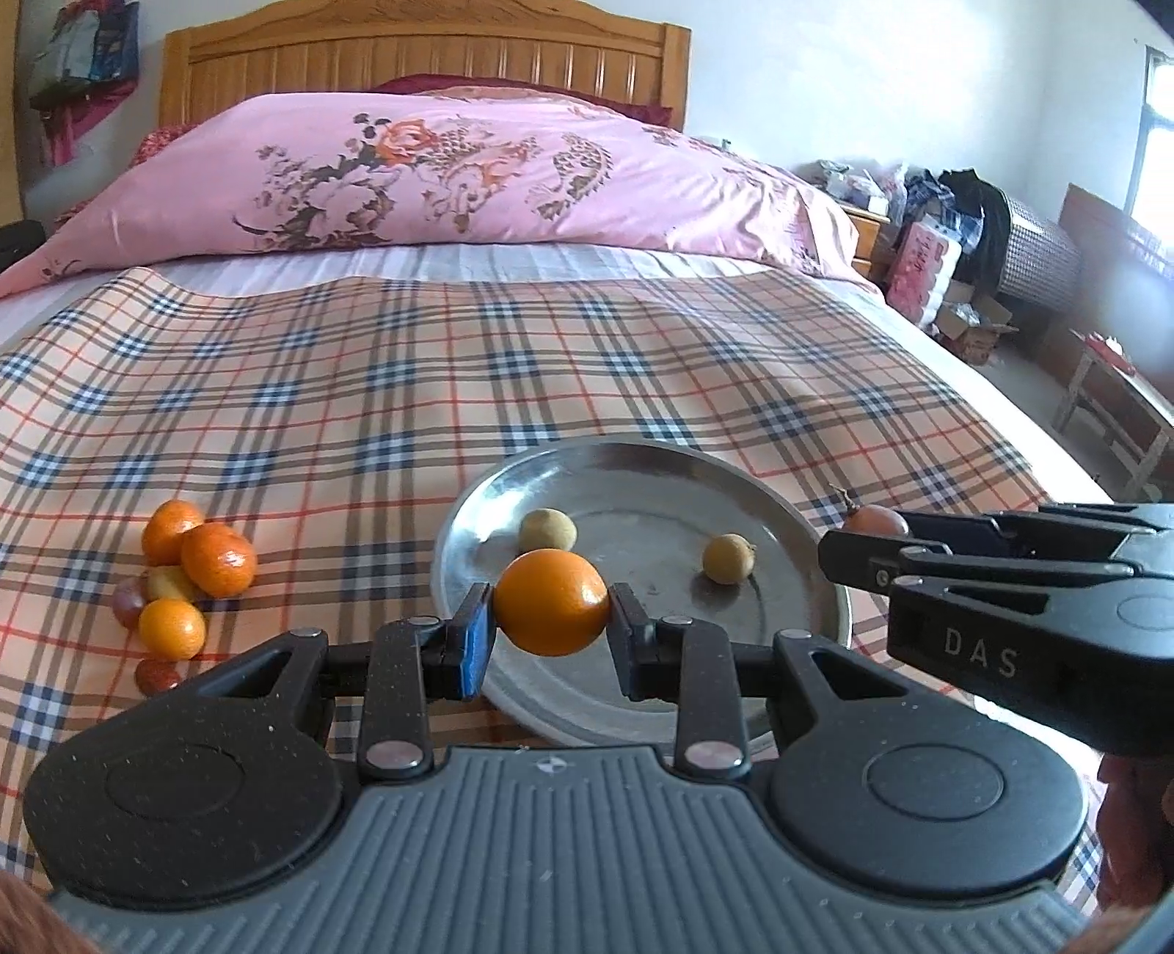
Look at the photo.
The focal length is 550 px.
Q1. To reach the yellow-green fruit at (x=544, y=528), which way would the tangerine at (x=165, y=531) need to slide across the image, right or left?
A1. Right.

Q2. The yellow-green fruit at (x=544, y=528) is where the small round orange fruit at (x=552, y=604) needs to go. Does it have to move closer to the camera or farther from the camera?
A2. Farther.

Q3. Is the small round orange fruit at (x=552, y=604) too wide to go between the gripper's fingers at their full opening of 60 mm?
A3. No.

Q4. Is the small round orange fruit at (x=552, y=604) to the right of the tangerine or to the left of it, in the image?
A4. Right.

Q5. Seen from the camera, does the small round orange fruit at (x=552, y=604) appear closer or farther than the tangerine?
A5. Closer.

